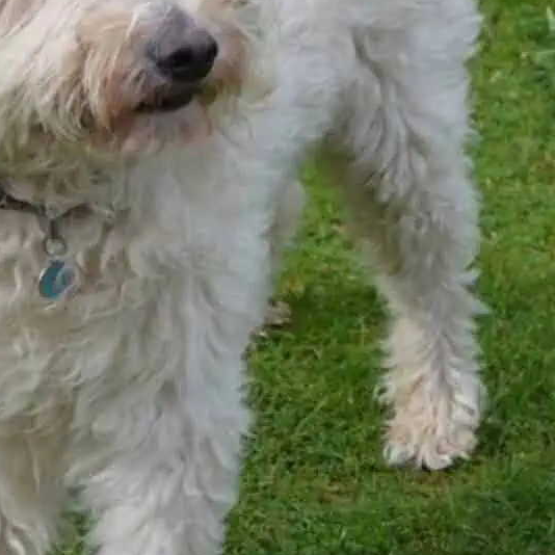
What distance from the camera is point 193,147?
268 centimetres

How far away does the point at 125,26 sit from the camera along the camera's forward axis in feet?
7.77

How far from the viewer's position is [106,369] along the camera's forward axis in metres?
2.88

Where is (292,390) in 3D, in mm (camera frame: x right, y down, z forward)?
(33, 254, 4215)

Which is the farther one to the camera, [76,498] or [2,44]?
[76,498]

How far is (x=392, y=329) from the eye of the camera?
416 centimetres

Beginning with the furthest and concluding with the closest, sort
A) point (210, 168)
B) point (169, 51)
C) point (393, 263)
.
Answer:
point (393, 263), point (210, 168), point (169, 51)

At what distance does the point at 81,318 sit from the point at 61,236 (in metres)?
0.14

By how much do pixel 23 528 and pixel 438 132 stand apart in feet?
3.82

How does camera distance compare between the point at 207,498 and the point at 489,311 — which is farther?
the point at 489,311

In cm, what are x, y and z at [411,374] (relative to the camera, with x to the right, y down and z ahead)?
(29, 21, 407)

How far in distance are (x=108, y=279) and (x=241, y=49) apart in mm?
473

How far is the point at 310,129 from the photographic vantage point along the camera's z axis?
332cm

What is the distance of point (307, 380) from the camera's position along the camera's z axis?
13.9 feet

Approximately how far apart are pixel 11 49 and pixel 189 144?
0.31 m

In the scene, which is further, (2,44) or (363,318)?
(363,318)

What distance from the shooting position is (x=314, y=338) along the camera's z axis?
4.37 meters

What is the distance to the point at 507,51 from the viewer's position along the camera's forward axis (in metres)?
5.43

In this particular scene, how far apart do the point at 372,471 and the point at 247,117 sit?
140cm

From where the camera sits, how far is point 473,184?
13.8 feet

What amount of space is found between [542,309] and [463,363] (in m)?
0.46

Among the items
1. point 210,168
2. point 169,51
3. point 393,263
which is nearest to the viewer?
point 169,51

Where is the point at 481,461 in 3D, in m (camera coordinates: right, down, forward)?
(0.44, 0.40, 4.09)
